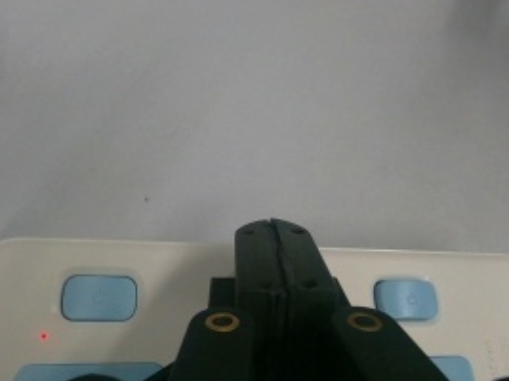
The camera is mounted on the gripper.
What's the minimum gripper opening that fits around the blue switch at pixel column 407, row 300? Tell me briefly.
Just about 0.4 inches.
At what distance from the camera does the blue switch at pixel column 407, row 300 appear? Tell me briefly.
It's 4.7 inches away.
